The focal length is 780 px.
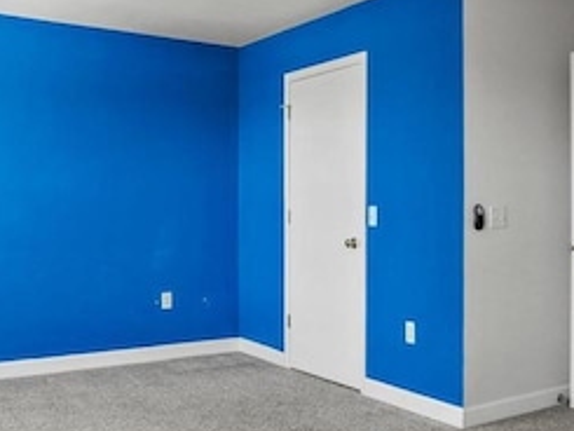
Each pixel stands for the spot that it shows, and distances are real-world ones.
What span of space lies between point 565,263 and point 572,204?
0.41 meters

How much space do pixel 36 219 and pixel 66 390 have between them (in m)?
1.20

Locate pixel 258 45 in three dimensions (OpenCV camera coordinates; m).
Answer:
(-0.19, -1.26, 5.85)

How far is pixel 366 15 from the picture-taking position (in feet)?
15.3

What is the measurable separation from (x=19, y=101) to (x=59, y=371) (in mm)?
1807

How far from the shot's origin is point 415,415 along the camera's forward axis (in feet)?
13.6

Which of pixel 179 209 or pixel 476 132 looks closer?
pixel 476 132

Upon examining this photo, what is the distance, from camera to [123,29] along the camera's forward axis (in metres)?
5.60

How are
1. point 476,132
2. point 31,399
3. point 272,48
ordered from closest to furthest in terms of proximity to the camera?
point 476,132 → point 31,399 → point 272,48

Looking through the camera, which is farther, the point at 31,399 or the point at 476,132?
the point at 31,399

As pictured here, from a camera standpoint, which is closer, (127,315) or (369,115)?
(369,115)

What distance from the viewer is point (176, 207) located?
5879mm

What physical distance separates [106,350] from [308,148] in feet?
6.56

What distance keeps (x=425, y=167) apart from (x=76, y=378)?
8.85ft

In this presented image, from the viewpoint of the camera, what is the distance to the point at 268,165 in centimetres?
571

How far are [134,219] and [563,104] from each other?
3081mm

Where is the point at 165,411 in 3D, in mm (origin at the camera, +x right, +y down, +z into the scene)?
(-651, 1068, 4356)

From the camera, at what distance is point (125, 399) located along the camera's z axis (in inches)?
183

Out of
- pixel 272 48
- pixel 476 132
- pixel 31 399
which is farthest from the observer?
pixel 272 48

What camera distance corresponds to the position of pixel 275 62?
5625 mm

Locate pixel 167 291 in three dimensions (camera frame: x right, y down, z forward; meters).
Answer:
(-0.85, 0.56, 5.83)

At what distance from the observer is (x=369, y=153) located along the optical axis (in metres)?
4.63

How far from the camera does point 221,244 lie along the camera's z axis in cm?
605
